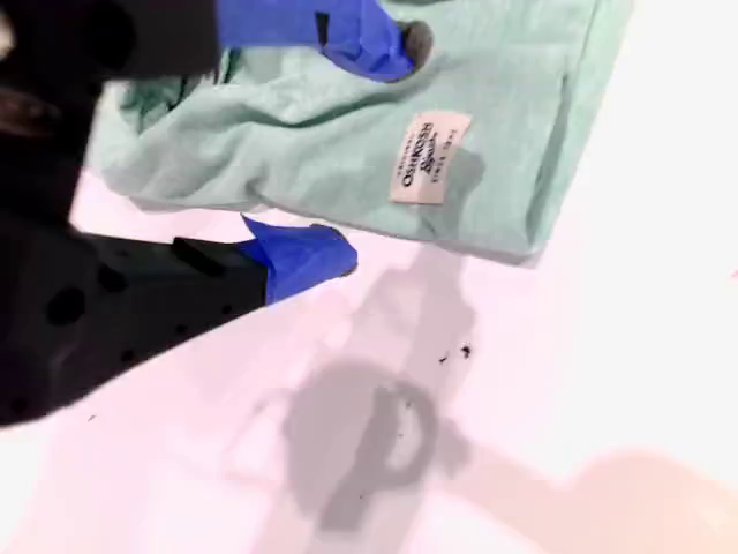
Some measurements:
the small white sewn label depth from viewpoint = 5 inches
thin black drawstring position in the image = thin black drawstring not found
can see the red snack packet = no
